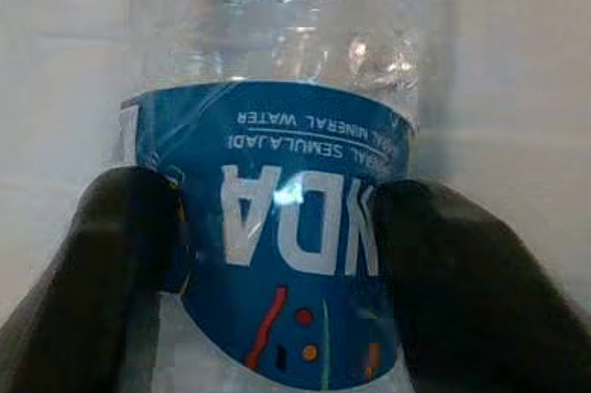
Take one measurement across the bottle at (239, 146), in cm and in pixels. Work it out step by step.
Real span ≈ 5.0 cm
Endpoints: (121, 144), (407, 150)
Span in pixels = √((407 − 121)² + (150 − 144)²) = 286 px
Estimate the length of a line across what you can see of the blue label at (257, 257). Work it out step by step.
Real span ≈ 4.3 cm
Endpoints: (251, 367), (269, 82)
Span in pixels = √((269 − 251)² + (367 − 82)²) = 286 px
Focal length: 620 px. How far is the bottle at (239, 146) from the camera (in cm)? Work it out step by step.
Depth = focal length × real span ÷ span in pixels = 620 × 5.0 ÷ 286 = 10.8 cm
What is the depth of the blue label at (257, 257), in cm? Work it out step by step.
Depth = focal length × real span ÷ span in pixels = 620 × 4.3 ÷ 286 = 9.3 cm
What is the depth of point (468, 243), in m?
0.08
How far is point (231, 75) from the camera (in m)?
0.12
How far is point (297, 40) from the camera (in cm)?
11.6
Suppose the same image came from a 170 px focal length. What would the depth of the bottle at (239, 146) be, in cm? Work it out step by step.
Depth = focal length × real span ÷ span in pixels = 170 × 5.0 ÷ 286 = 3.0 cm
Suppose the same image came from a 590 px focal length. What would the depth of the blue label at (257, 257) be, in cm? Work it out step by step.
Depth = focal length × real span ÷ span in pixels = 590 × 4.3 ÷ 286 = 8.9 cm
